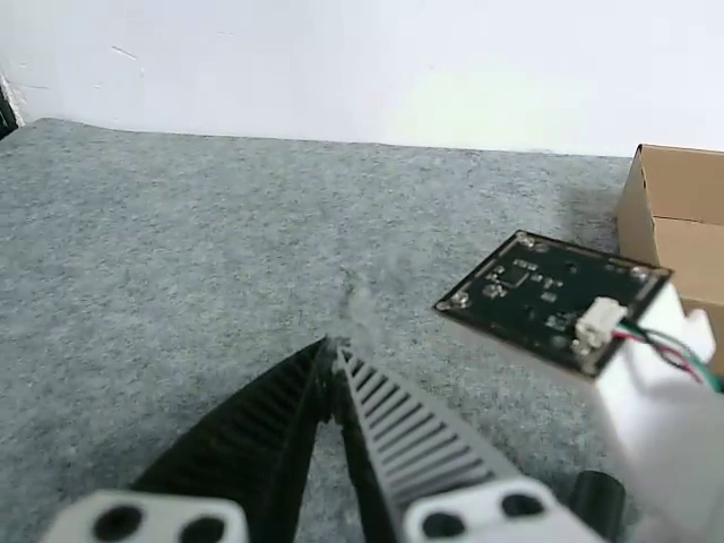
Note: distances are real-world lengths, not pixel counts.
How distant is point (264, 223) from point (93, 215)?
5.27 inches

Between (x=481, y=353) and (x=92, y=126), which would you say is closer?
(x=481, y=353)

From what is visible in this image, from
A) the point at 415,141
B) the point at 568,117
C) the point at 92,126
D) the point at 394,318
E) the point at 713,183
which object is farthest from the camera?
the point at 92,126

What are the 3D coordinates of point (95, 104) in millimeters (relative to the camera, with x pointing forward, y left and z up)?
(506, 264, 164)

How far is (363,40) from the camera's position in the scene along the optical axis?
412 millimetres

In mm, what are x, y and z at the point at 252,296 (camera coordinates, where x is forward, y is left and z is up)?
(304, 66, -16)

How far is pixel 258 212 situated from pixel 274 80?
14.2 centimetres

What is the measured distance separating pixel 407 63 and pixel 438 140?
0.070 metres

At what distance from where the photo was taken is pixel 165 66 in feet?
1.519

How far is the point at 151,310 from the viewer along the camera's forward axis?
0.300 meters

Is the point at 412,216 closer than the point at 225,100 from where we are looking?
Yes

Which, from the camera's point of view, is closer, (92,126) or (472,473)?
(472,473)

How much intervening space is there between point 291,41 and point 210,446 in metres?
0.404

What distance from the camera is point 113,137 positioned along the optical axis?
498 millimetres

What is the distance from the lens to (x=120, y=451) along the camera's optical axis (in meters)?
0.227

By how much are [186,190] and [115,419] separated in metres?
0.217

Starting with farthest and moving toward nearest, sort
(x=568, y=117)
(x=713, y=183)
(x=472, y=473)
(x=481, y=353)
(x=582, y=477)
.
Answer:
(x=568, y=117)
(x=713, y=183)
(x=481, y=353)
(x=582, y=477)
(x=472, y=473)

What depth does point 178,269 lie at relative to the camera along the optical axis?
32.8 cm

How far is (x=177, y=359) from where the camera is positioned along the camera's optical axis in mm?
269

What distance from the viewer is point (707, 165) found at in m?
0.315

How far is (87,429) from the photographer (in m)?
0.238

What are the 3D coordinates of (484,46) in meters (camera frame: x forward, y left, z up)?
(0.395, -0.094, 0.173)

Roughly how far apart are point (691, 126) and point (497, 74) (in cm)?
15.6
